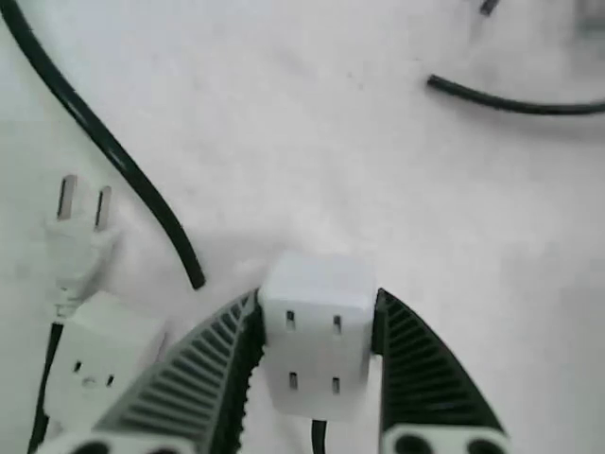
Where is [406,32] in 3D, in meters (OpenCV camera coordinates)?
(0.032, -0.061, 0.133)

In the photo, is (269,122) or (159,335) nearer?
(269,122)

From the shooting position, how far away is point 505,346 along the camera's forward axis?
0.525ft

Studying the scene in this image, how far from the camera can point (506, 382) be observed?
0.540ft

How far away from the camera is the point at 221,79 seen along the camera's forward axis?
0.462 feet

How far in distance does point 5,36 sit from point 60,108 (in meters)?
0.029

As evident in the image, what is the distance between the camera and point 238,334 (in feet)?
0.342

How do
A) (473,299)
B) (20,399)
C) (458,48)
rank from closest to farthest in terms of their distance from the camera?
(458,48) < (473,299) < (20,399)

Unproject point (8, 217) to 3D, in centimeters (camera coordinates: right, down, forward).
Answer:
(-11.0, -0.4, 16.0)

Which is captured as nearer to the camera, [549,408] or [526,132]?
[526,132]

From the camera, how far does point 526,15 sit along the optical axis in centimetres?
12.9

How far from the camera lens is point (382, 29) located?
133 millimetres

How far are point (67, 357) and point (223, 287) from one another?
2.44 inches

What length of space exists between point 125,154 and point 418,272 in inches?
4.40

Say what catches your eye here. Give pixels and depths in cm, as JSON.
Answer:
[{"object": "white outlet socket", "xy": [317, 355], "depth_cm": 12.0}, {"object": "loose two-prong plug", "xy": [78, 228], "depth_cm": 15.9}]

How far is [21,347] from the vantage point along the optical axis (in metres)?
0.176

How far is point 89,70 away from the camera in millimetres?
143

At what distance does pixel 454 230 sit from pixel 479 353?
50 millimetres
